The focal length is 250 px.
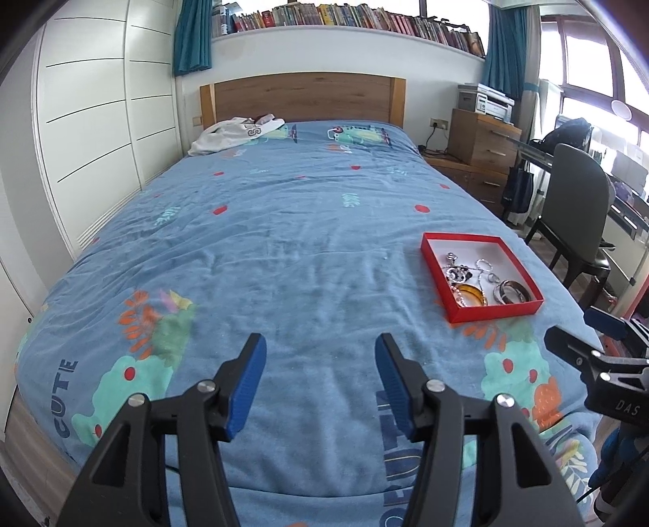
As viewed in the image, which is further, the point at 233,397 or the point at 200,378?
the point at 200,378

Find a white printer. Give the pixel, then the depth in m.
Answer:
[489, 101], 1.227 m

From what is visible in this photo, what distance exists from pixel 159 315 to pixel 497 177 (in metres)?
2.204

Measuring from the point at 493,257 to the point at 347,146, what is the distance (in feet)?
3.411

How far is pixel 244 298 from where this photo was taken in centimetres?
38.3

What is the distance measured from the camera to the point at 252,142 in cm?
128.3

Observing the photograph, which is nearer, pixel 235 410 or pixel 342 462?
pixel 235 410

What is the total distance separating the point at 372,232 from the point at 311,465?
448 mm

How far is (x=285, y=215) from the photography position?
22.86 inches

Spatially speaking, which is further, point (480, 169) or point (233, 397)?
point (480, 169)

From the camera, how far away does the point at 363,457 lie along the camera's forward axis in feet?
0.704

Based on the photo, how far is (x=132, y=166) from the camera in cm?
110.1

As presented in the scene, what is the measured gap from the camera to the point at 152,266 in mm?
434

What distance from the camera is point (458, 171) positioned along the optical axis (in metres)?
1.534

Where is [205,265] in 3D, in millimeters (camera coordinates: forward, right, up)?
(439, -222, 14)

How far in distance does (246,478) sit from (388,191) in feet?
2.572

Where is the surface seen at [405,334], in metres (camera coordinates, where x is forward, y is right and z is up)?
(0.326, 0.117, -0.085)

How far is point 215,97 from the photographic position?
144.6cm
